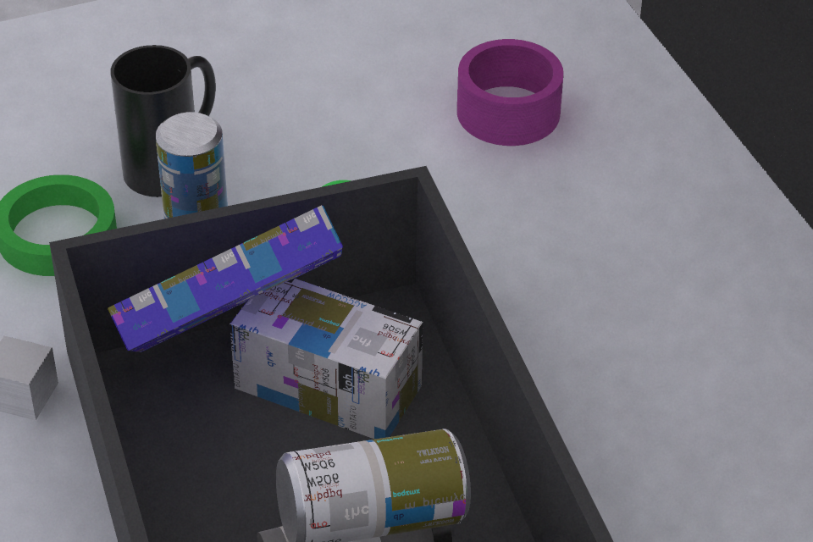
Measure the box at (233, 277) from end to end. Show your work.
Actual size ≈ 17.3 cm
Opposite edges: (119, 332), (334, 229)
Apparent size = √((334 − 119)² + (332 − 229)²) = 238 px
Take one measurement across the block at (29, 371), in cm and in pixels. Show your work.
Actual size ≈ 5.8 cm
Opposite edges: (29, 342), (29, 417)
Apparent size = 417 − 342 = 75 px
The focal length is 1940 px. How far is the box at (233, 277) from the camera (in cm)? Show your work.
Depth = focal length × actual size ÷ apparent size = 1940 × 17.3 ÷ 238 = 141.0 cm
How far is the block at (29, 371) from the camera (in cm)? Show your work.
Depth = focal length × actual size ÷ apparent size = 1940 × 5.8 ÷ 75 = 150.0 cm
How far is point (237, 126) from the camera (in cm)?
175.8
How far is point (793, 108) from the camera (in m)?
1.926
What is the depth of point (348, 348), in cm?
145.3
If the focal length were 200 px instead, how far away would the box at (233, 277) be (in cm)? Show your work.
Depth = focal length × actual size ÷ apparent size = 200 × 17.3 ÷ 238 = 14.5 cm
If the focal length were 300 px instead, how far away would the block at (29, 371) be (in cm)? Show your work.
Depth = focal length × actual size ÷ apparent size = 300 × 5.8 ÷ 75 = 23.2 cm
